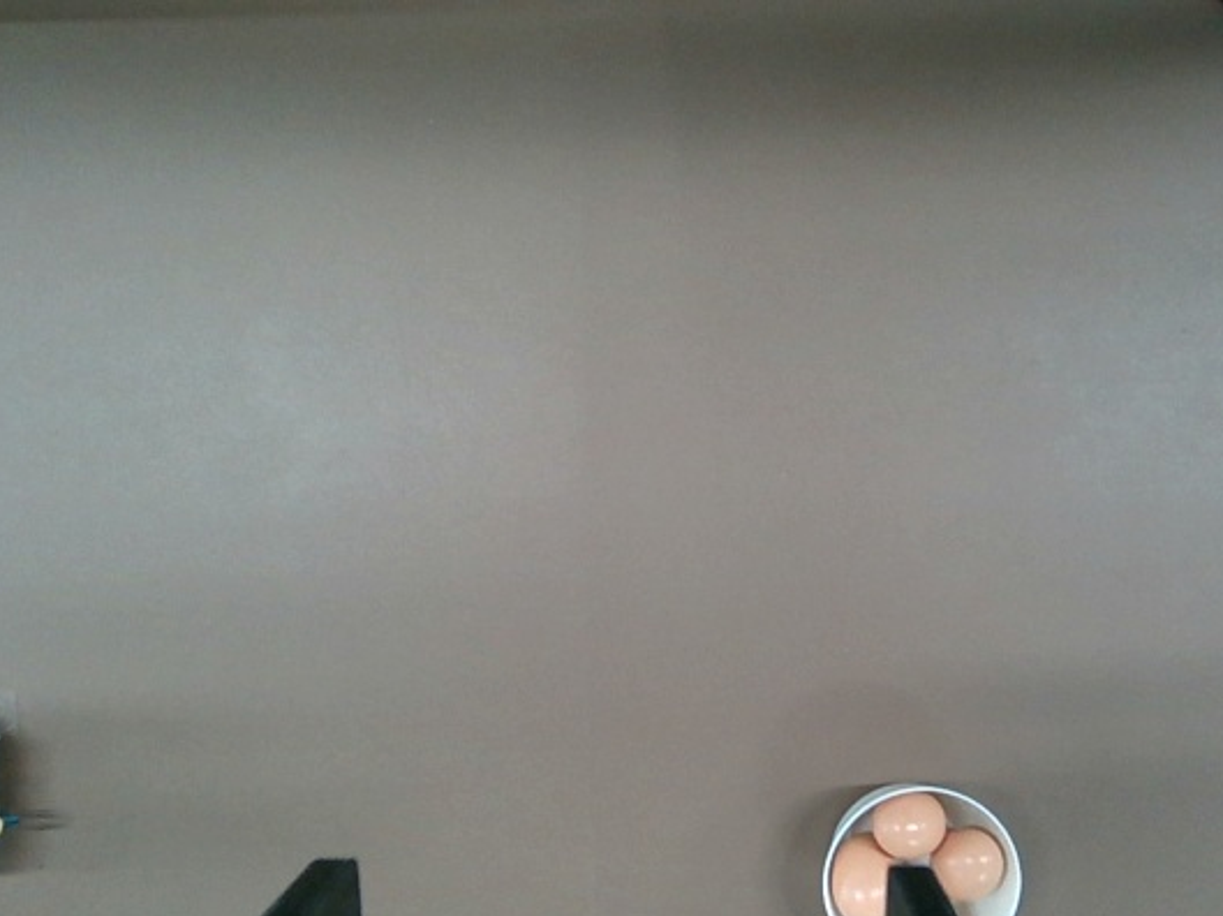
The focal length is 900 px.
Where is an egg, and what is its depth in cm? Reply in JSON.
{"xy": [907, 822], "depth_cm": 52.5}
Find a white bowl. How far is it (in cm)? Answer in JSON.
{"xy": [990, 914], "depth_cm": 53.6}
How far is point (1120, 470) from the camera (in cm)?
55.6
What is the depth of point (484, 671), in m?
0.571
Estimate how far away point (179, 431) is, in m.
0.563
